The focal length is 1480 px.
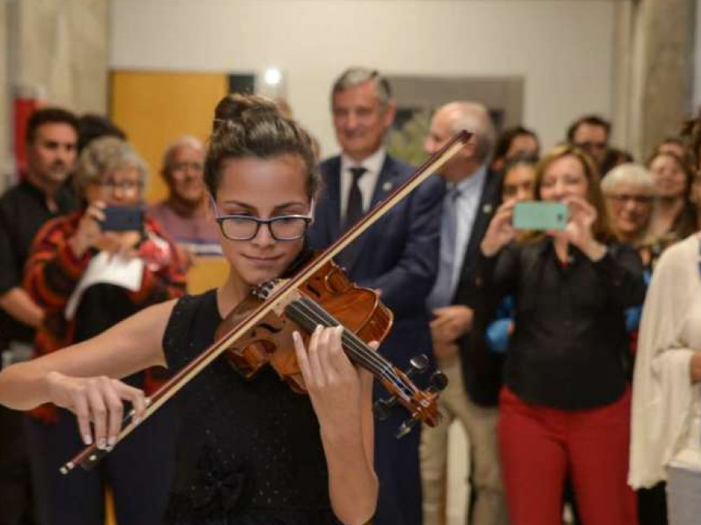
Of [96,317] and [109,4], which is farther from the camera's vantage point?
[109,4]

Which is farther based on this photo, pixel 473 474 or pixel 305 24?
pixel 305 24

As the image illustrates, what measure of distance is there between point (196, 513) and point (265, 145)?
58 centimetres

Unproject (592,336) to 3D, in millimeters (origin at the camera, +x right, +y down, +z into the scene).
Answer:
(687, 211, 4223)

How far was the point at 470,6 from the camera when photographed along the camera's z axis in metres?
9.29

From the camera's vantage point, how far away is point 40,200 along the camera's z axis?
5.27m

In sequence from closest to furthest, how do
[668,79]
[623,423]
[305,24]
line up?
[623,423] < [668,79] < [305,24]

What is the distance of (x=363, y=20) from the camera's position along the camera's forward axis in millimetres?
9270

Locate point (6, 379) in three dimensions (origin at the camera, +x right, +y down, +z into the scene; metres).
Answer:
(-0.53, 0.18, 2.27)

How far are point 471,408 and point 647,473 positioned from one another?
1.14 metres

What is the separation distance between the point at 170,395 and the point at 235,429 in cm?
22

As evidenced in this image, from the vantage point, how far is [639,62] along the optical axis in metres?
8.62

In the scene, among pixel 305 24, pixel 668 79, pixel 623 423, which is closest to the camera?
pixel 623 423

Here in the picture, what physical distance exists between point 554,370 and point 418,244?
520mm

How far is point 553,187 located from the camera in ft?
15.0

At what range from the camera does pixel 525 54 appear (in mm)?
9269

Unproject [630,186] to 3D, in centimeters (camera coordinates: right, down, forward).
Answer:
(99, -27, 525)

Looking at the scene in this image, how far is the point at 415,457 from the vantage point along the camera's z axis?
4.24 m

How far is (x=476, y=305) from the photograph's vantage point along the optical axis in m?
4.58

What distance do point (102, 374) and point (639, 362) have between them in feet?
6.27

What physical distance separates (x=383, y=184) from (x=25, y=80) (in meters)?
2.76

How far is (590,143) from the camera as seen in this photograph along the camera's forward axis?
646 cm
